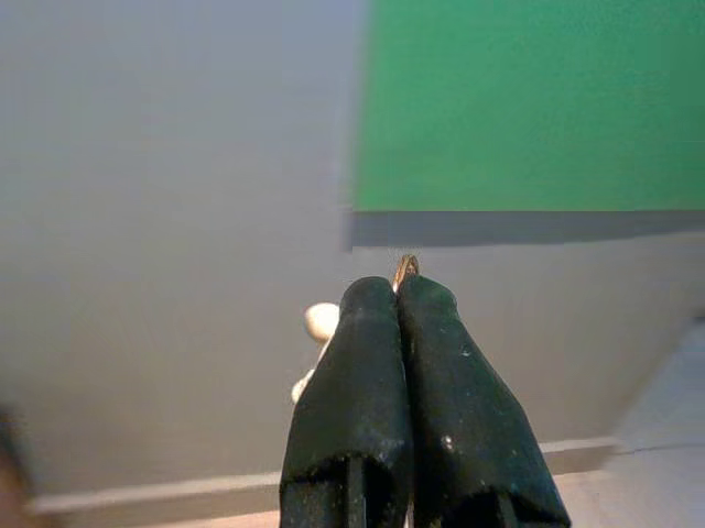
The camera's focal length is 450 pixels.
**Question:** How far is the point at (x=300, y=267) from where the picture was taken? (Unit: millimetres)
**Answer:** Approx. 514 mm.

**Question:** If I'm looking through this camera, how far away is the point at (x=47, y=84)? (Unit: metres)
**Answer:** Approx. 0.368 m.

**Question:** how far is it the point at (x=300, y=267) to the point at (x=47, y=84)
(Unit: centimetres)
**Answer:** Approx. 28.5 cm.

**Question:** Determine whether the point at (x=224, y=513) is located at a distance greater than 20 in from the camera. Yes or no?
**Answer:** Yes.

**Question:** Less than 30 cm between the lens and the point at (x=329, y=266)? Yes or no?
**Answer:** No.

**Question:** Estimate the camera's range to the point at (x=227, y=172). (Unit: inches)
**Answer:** Approx. 17.2 in.

